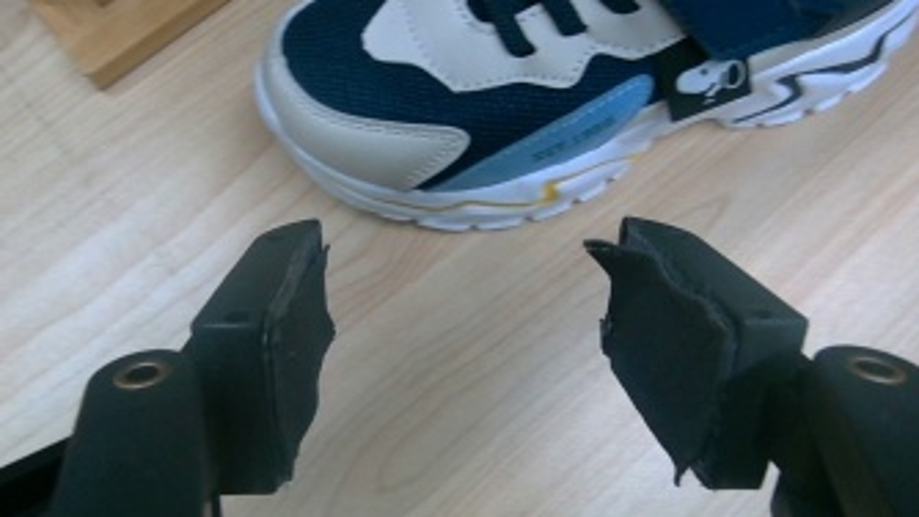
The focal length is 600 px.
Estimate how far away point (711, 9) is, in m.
0.150
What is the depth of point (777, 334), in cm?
7.5
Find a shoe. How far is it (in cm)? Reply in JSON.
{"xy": [471, 78], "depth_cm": 16.4}
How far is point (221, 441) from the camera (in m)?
0.081
